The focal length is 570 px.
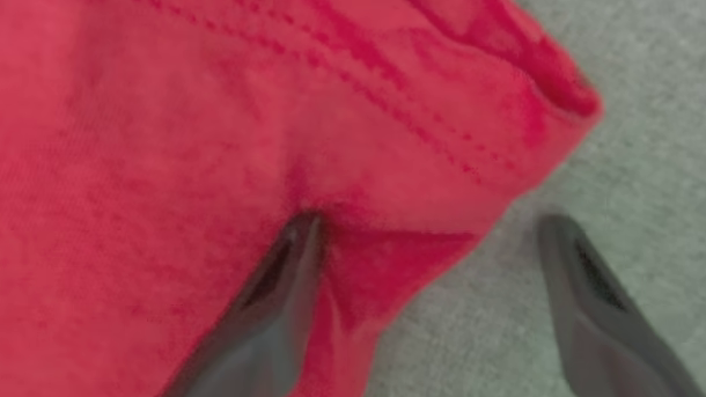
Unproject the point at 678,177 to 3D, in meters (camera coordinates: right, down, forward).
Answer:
(0.056, -0.004, 0.092)

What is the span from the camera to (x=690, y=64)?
8.7cm

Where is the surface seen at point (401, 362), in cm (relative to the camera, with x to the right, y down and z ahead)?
(0.8, 2.9, 10.0)

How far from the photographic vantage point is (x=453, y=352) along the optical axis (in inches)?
3.89

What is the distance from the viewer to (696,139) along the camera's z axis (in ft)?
0.30

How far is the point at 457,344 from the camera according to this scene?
3.88 inches

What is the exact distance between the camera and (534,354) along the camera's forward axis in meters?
0.10

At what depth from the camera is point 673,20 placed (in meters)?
0.09

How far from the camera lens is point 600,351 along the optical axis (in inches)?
2.96

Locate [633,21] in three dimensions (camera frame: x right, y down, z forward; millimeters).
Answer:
(45, -28, 86)

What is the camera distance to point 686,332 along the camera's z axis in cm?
9.9

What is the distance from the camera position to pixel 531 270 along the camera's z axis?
0.316ft
